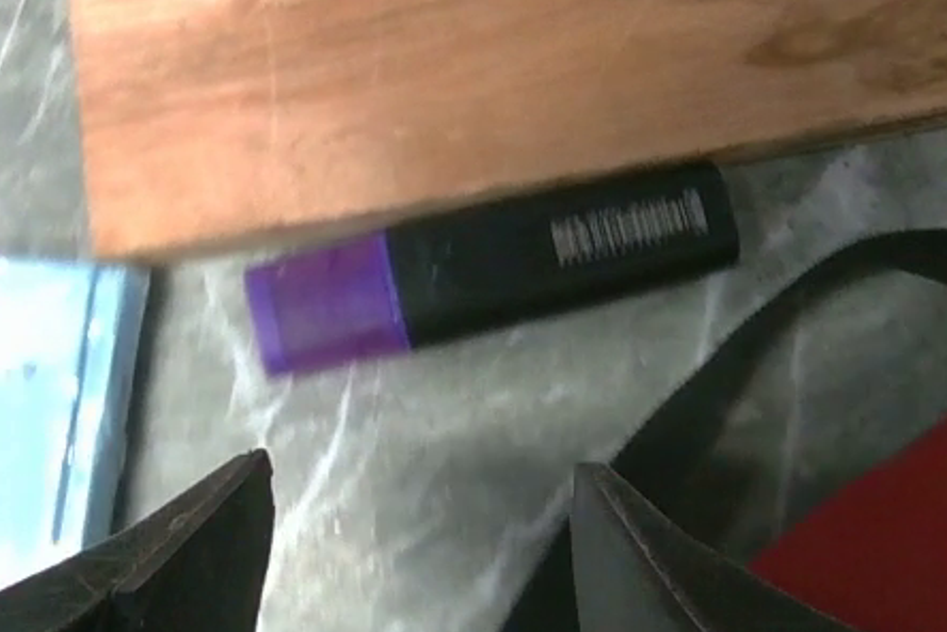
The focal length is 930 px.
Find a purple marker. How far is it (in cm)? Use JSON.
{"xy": [495, 261], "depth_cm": 19.7}
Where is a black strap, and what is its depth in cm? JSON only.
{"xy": [730, 391], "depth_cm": 20.1}
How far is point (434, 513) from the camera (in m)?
0.20
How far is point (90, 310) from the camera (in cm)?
20.7
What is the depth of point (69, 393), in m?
0.20
